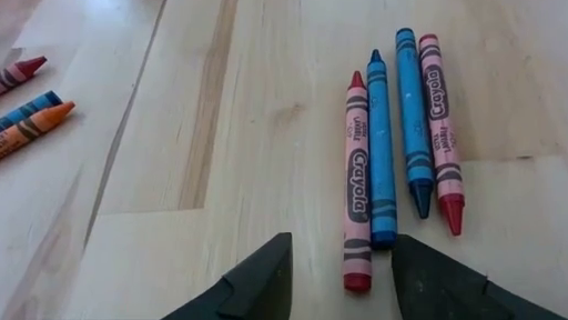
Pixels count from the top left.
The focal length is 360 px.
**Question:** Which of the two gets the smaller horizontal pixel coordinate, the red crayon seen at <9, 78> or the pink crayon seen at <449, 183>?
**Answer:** The red crayon.

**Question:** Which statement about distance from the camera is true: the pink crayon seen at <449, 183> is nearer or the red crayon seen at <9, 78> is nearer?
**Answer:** The pink crayon is nearer.

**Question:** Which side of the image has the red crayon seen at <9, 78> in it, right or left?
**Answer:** Left.

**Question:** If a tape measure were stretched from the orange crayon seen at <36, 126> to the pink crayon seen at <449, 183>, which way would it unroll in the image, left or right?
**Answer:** Right.

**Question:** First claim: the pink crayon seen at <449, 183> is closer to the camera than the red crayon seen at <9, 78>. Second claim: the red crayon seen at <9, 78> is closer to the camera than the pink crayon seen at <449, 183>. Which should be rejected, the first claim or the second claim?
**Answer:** The second claim.

